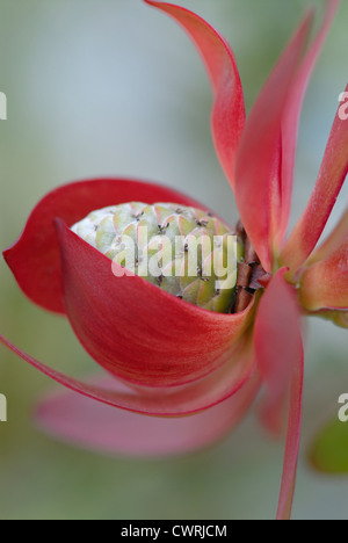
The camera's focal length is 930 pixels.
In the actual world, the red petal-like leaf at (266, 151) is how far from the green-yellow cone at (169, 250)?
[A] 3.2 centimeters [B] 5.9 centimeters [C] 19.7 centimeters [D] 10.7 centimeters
[A]
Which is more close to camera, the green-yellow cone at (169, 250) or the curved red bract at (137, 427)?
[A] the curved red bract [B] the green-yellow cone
[B]
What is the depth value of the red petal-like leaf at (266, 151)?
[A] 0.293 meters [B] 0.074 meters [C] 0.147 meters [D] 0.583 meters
[C]
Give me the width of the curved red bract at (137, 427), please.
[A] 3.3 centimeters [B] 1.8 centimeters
[B]
